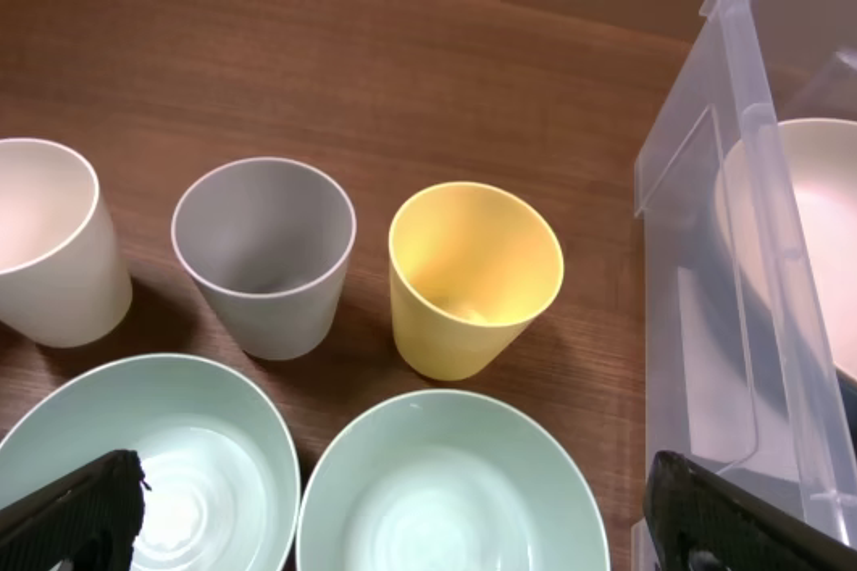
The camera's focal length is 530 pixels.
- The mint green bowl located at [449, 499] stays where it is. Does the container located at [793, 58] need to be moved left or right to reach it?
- Left
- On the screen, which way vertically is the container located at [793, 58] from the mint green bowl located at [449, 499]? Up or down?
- Up
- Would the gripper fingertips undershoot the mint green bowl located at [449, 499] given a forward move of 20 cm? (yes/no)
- No
